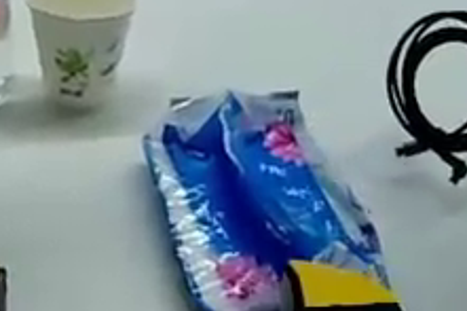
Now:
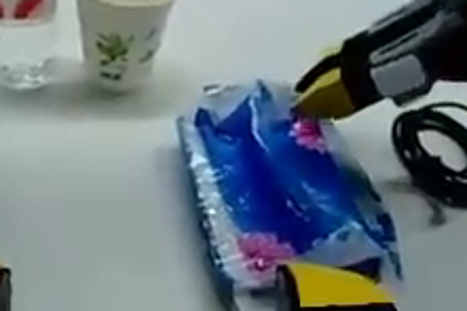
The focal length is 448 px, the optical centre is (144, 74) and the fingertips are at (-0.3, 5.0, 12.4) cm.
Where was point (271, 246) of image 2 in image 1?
[251, 271]
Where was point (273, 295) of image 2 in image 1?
out of view
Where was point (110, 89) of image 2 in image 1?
[71, 107]
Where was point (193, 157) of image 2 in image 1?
[162, 178]
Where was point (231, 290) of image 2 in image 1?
out of view
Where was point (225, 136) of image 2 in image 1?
[195, 152]
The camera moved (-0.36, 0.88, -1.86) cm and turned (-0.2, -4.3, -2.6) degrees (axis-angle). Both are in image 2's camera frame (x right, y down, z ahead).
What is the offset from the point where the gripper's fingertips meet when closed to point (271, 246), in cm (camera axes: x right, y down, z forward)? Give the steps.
In image 1: (251, 271)
Lens distortion: too large to triangulate
Depth ≈ 22.3 cm
Right of the camera ≈ 6.9 cm
Down from the camera ≈ 9.3 cm
From the fingertips = (right, down, depth) − fingertips = (6.9, 9.3, 22.3) − (-0.3, 5.0, 12.4) = (7.2, 4.3, 9.9) cm
If I closed now, would that point be between the fingertips? no
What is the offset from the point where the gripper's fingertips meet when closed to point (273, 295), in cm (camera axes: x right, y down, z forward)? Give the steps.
In image 1: out of view, so can't triangulate
Depth ≈ 20.7 cm
Right of the camera ≈ 6.8 cm
Down from the camera ≈ 11.5 cm
From the fingertips = (right, down, depth) − fingertips = (6.8, 11.5, 20.7) − (-0.3, 5.0, 12.4) = (7.1, 6.5, 8.3) cm
If I closed now, would that point be between the fingertips? no
